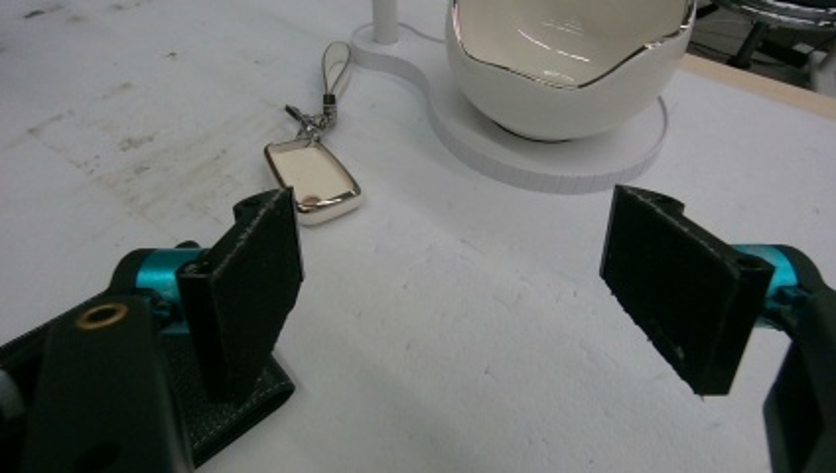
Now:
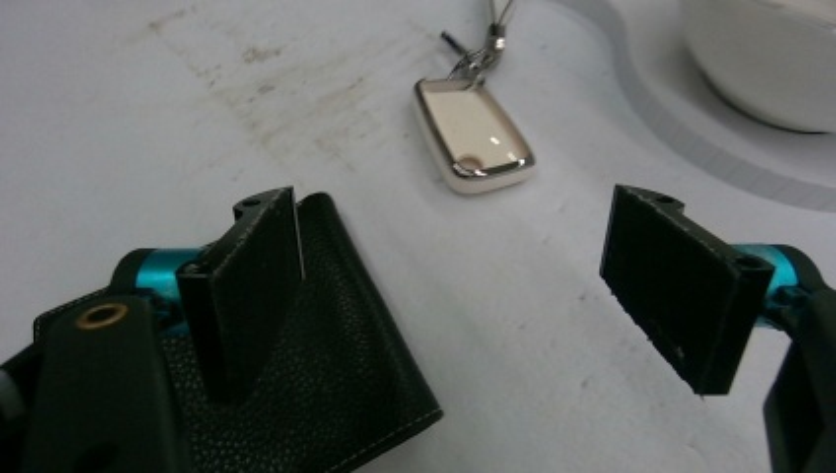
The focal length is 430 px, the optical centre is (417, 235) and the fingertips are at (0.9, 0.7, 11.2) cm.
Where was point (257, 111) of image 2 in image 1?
[134, 188]
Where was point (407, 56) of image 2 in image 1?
[262, 127]
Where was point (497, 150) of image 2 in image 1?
[333, 189]
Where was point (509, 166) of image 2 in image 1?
[342, 198]
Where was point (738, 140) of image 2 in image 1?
[511, 154]
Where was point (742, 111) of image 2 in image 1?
[513, 133]
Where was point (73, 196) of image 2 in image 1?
out of view
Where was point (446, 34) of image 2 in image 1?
[289, 107]
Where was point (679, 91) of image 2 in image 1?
[469, 125]
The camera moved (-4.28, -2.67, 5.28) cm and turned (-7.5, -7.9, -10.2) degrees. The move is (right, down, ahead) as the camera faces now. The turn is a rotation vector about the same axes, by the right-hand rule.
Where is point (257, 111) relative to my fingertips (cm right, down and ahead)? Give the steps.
In image 1: (134, 188)
Lens distortion: small
With the camera's turn undone = (134, 188) rotated by (7.5, 7.9, 10.2) degrees = (222, 93)
Disparity in x = 222 − 257 = -35 px
Pixels from centre = 222 − 417 = -195 px
Depth = (focal length × move right − pixels from centre × move ahead) ÷ disparity = (430 × (-4.28) − (-195) × 5.28) ÷ (-35) = (-1840.4 − (-1029.6)) ÷ (-35) = -810.8 ÷ (-35) = 23.2 cm
Right of the camera = (x − centre x) × depth ÷ focal length = (257 − 417) × 23.2 ÷ 430 = -8.6 cm
Down from the camera = (y − centre y) × depth ÷ focal length = (111 − 235) × 23.2 ÷ 430 = -6.7 cm
Offset = (right, down, depth) − fingertips = (-8.6, -6.7, 23.2) − (0.9, 0.7, 11.2) = (-9.5, -7.4, 12.0) cm
Between the fingers? no
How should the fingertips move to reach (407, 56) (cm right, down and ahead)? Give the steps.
In image 1: (262, 127)
Lens distortion: small
With the camera's turn undone = (262, 127) rotated by (7.5, 7.9, 10.2) degrees = (347, 49)
Disparity in x = 347 − 407 = -60 px
Pixels from centre = 347 − 417 = -70 px
Depth = (focal length × move right − pixels from centre × move ahead) ÷ disparity = (430 × (-4.28) − (-70) × 5.28) ÷ (-60) = (-1840.4 − (-369.6)) ÷ (-60) = -1470.8 ÷ (-60) = 24.5 cm
Right of the camera = (x − centre x) × depth ÷ focal length = (407 − 417) × 24.5 ÷ 430 = -0.6 cm
Down from the camera = (y − centre y) × depth ÷ focal length = (56 − 235) × 24.5 ÷ 430 = -10.2 cm
Offset = (right, down, depth) − fingertips = (-0.6, -10.2, 24.5) − (0.9, 0.7, 11.2) = (-1.5, -10.9, 13.3) cm
Between the fingers? no
